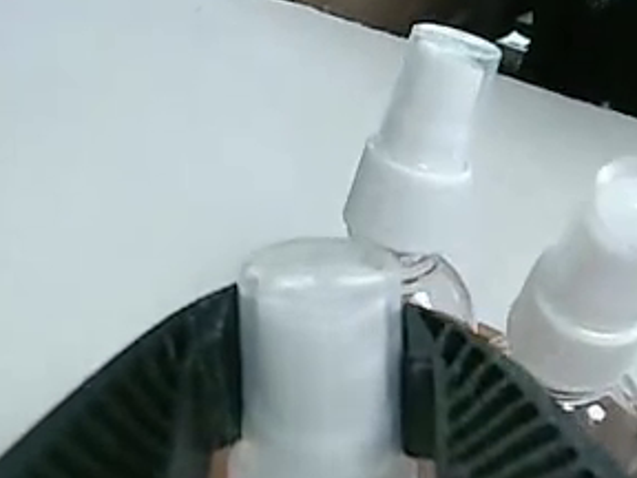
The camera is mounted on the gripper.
Q: Estimate depth: the spot at (359, 428). Report lengths in mm.
A: Its depth is about 130 mm.
Q: Estimate depth: the spot at (186, 206). Report lengths in mm.
A: Its depth is about 435 mm.
Q: Estimate depth: the spot at (520, 127). Report lengths in mm.
A: Its depth is about 507 mm.
Q: Estimate depth: the spot at (16, 9). Report lengths in mm.
A: Its depth is about 573 mm.
Q: Estimate depth: the spot at (3, 260). Report lengths in mm.
A: Its depth is about 394 mm.
Q: Estimate depth: the spot at (242, 156). Report lengths in mm.
A: Its depth is about 470 mm.
